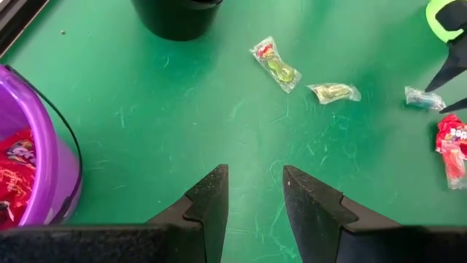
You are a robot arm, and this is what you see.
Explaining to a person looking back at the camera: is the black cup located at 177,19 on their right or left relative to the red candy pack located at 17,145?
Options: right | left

left

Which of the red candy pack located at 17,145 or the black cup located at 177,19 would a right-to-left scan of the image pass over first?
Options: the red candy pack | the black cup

the black cup

